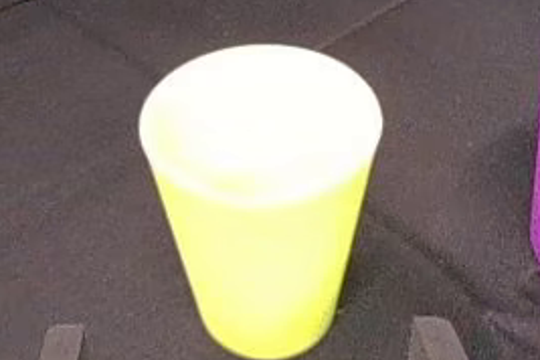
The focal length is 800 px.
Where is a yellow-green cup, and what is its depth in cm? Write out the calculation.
Position in the image: (259, 136)
Endpoints: (234, 47), (329, 327)
Span in pixels = sqrt((329 - 234)^2 + (327 - 47)^2) = 296 px
Physical span ≈ 9.0 cm
Distance = focal length * physical span / span in pixels = 800 * 9.0 / 296 = 24.3 cm
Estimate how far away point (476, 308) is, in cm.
25.5
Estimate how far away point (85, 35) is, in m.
0.395
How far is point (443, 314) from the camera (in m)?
0.253
